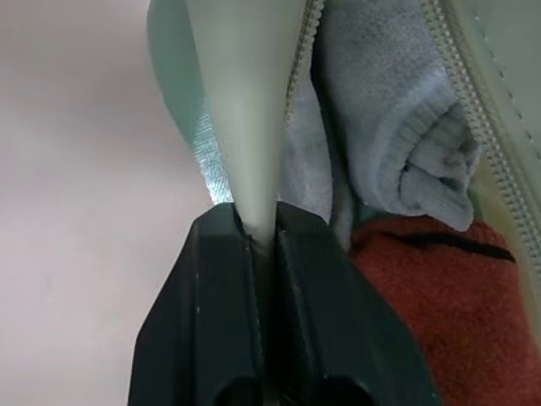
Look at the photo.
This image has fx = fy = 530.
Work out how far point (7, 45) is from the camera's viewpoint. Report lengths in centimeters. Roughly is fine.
23 cm.
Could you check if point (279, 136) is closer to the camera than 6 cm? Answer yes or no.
No.
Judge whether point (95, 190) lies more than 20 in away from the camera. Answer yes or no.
No.
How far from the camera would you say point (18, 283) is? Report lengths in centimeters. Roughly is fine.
23 cm.
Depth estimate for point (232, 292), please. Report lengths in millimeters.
69 mm.
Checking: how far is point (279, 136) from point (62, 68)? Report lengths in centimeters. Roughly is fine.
18 cm.
